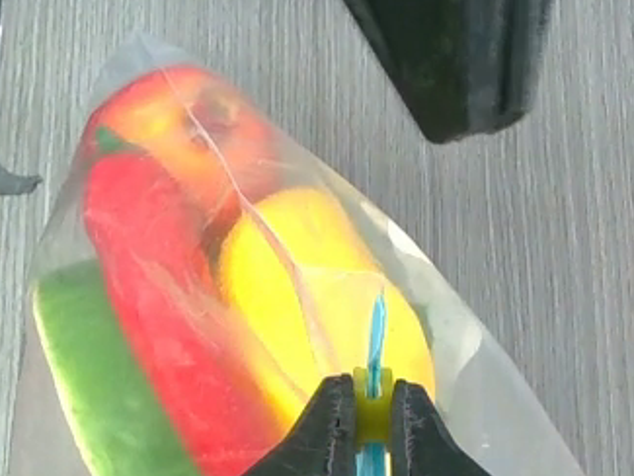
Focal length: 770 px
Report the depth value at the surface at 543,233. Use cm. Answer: approximately 42.6 centimetres
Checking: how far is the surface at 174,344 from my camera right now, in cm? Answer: approximately 24.5 centimetres
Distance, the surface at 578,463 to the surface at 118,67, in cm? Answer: approximately 32.0 centimetres
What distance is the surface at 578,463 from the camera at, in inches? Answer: approximately 15.5 inches
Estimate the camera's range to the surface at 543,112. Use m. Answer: approximately 0.445 metres
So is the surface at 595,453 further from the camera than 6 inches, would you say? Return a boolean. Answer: true
